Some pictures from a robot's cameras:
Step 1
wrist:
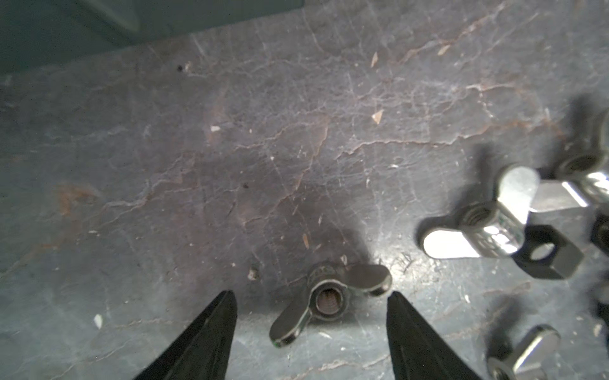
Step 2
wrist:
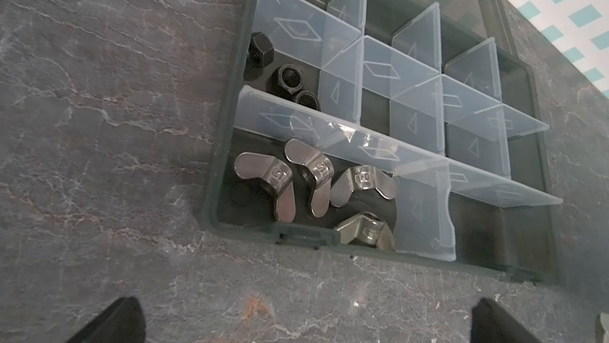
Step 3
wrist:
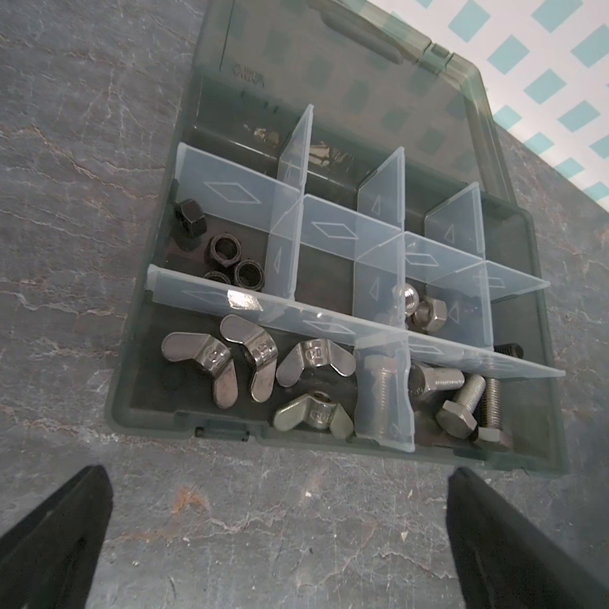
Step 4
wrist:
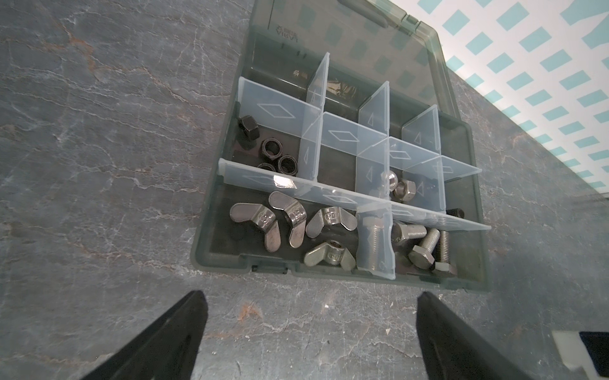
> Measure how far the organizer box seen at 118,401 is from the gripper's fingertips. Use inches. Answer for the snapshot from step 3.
roughly 3.4 in
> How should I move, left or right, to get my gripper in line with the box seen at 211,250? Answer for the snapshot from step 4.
From what I can see, left.
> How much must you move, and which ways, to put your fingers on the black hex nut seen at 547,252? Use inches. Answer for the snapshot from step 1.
4.4 in to the right, 0.7 in up and 0.5 in forward in the gripper frame.
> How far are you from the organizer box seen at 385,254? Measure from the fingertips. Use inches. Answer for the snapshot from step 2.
About 4.5 in.
